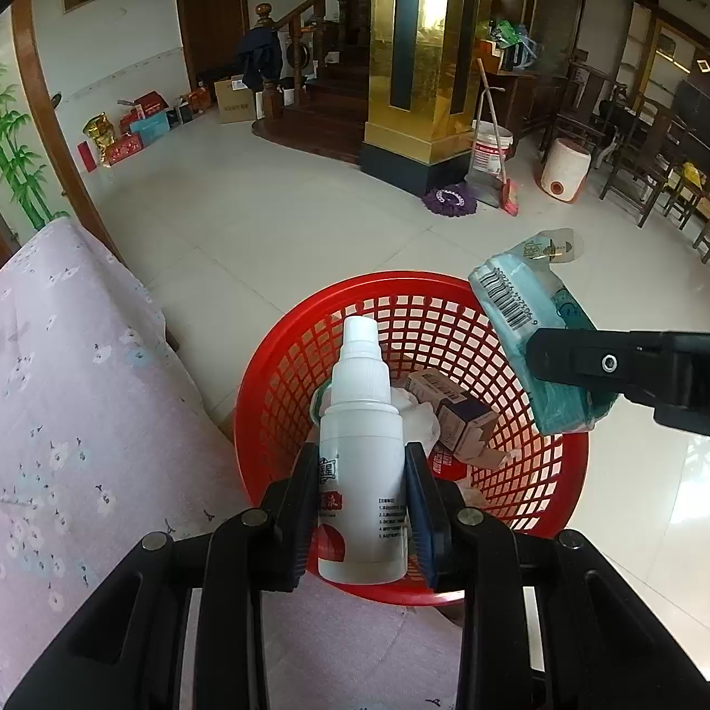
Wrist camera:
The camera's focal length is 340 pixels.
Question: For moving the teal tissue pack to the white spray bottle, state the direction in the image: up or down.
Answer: Down.

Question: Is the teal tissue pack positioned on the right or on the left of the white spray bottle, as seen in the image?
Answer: Right.

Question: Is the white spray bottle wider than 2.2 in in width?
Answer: No.

